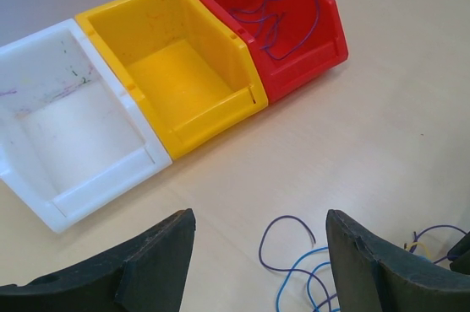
Input: Suppose the right side of the image were blacked out. Would the white bin at (79, 144) be hidden?
Output: No
Input: Suppose a robot drags the white bin at (79, 144) a little to the right. Relative to the image, is that toward the centre or away from the centre?
Output: Toward the centre
